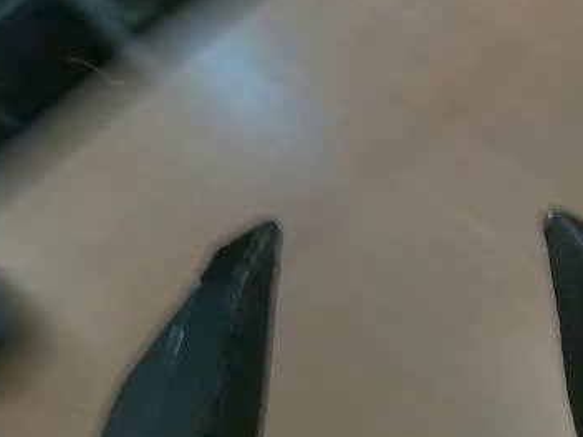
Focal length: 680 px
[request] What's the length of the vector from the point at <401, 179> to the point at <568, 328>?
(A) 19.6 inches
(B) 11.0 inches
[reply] B
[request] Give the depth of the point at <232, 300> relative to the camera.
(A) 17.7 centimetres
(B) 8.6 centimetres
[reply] B
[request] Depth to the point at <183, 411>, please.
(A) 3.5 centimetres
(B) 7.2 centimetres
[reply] B
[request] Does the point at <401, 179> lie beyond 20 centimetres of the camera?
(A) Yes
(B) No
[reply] A
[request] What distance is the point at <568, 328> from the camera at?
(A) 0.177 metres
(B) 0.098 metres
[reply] B
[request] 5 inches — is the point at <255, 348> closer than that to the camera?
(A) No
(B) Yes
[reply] B
